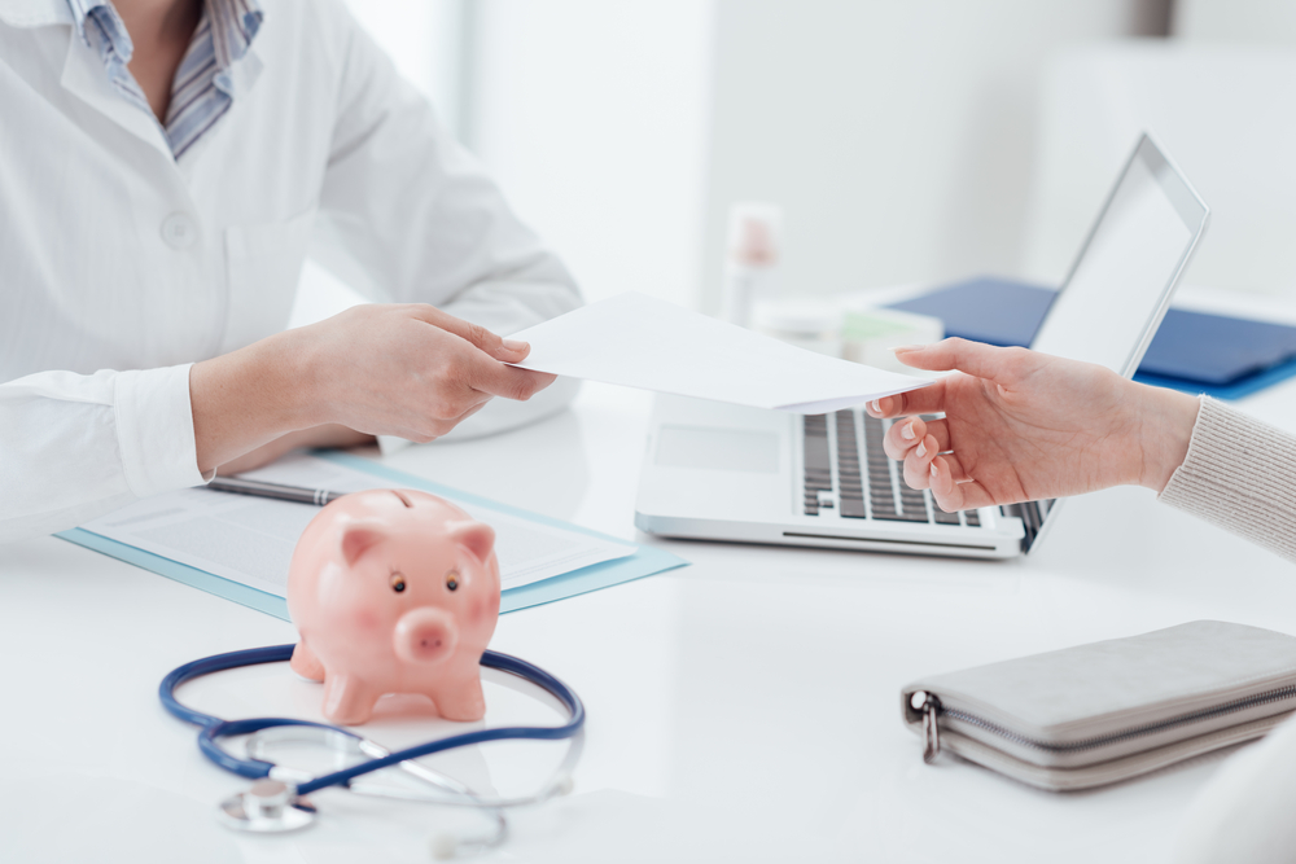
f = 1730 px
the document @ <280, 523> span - 30 centimetres
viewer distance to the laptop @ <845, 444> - 110 centimetres
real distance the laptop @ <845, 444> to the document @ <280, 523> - 36 centimetres
